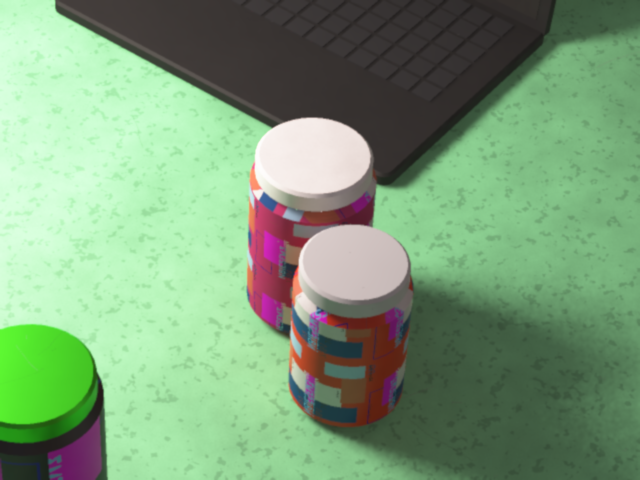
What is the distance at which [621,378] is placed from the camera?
4.353 ft

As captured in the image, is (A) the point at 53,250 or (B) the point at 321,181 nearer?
(B) the point at 321,181

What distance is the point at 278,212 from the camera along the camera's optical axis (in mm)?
1266

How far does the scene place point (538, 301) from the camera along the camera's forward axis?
1.372 meters

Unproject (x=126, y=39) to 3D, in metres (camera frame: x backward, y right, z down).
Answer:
(-1.526, -0.141, -0.146)

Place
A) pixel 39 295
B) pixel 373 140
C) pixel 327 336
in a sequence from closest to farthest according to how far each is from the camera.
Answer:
pixel 327 336 → pixel 39 295 → pixel 373 140

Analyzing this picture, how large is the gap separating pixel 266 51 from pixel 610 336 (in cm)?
34.6

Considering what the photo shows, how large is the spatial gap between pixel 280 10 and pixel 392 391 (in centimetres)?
39.0

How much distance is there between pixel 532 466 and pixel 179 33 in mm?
452

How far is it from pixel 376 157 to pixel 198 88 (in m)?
0.149

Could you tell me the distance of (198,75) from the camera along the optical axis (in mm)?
1499

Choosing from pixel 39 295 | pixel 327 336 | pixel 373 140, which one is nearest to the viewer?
pixel 327 336

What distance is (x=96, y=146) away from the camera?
1459 millimetres

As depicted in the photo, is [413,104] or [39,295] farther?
[413,104]

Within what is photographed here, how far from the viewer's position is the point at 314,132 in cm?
129.0

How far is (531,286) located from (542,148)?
137mm

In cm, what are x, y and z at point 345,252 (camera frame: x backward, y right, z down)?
(-123.5, 1.5, 0.7)

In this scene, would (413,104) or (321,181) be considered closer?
(321,181)

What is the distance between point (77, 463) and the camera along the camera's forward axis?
1.136 meters

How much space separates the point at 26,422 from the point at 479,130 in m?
0.501

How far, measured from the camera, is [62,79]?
1508mm

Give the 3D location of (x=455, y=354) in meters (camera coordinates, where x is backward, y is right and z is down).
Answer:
(-1.335, 0.087, 0.073)

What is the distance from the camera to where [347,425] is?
1280 mm
